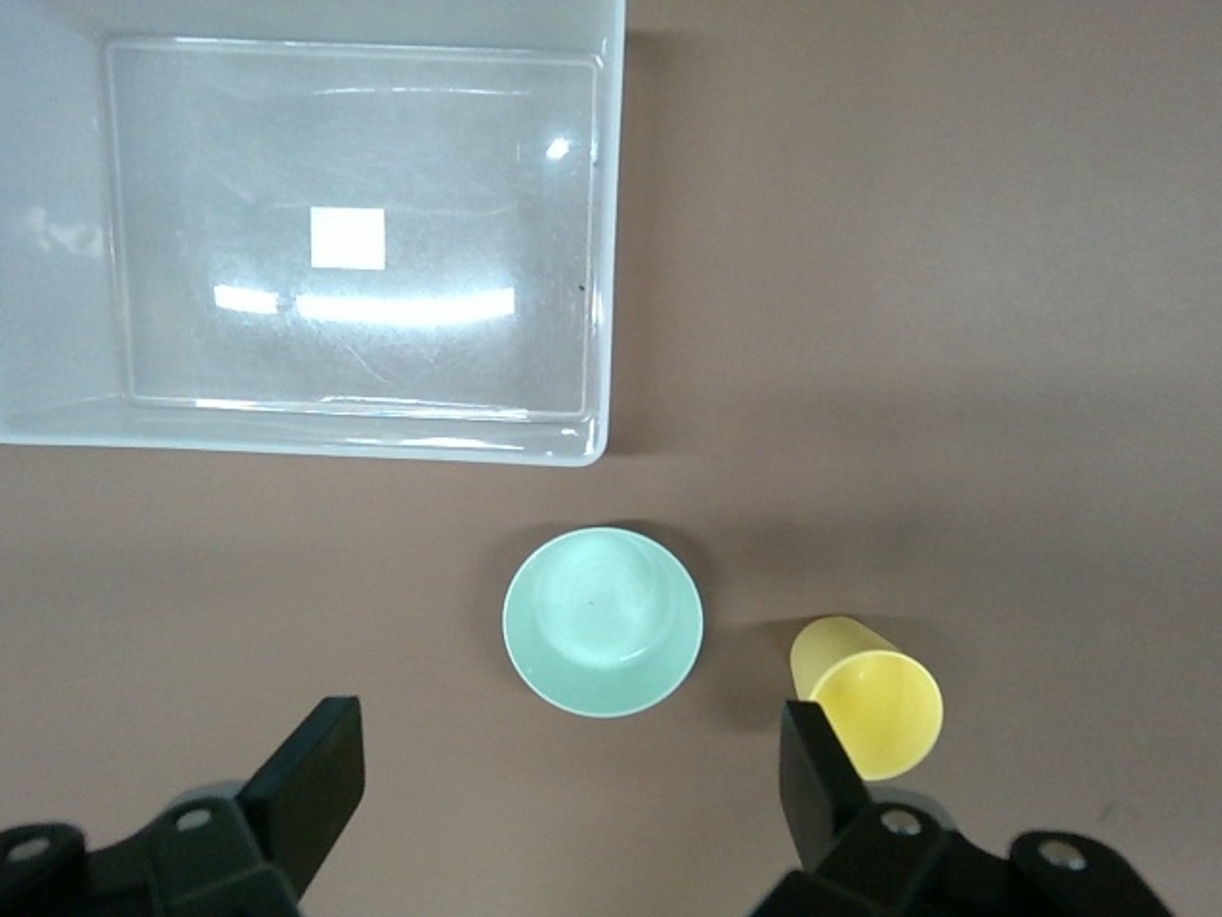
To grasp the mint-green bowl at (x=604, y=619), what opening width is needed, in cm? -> 12.0cm
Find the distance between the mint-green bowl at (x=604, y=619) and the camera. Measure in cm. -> 48.4cm
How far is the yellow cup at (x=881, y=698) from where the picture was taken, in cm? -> 45.5cm
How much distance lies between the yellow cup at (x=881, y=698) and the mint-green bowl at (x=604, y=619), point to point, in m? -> 0.179m
